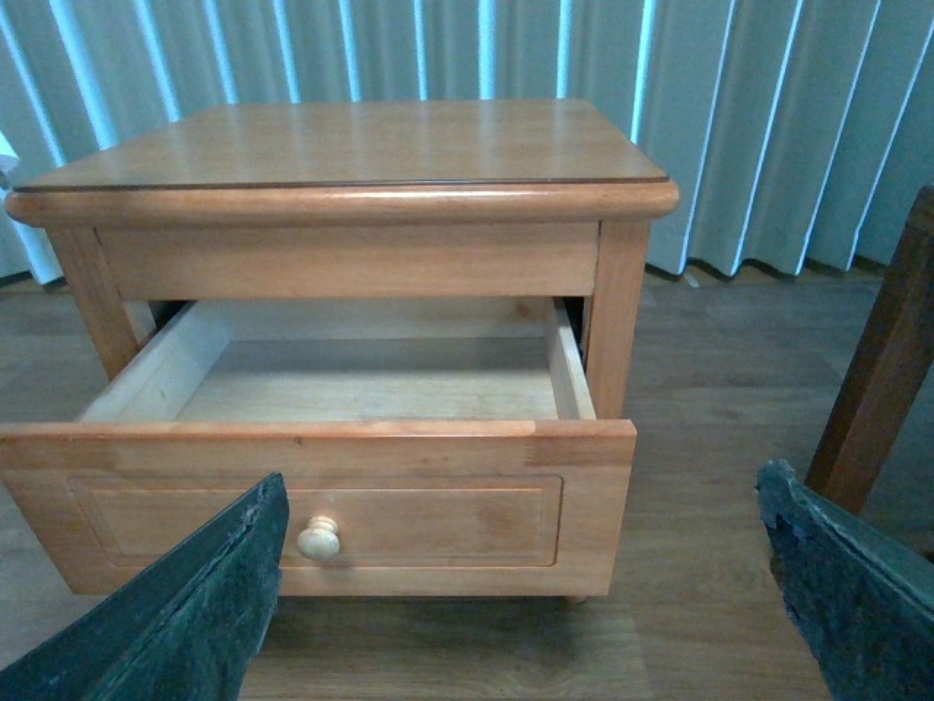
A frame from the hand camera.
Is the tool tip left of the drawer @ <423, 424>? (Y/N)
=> N
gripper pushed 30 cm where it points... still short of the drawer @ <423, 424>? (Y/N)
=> N
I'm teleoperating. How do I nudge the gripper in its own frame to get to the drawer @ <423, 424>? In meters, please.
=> left 0.033 / down 0.125 / forward 0.186
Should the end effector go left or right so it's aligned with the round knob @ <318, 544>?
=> left
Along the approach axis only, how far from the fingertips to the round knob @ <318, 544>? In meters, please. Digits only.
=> 0.160
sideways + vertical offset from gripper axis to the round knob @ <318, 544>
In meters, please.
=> left 0.095 / down 0.192
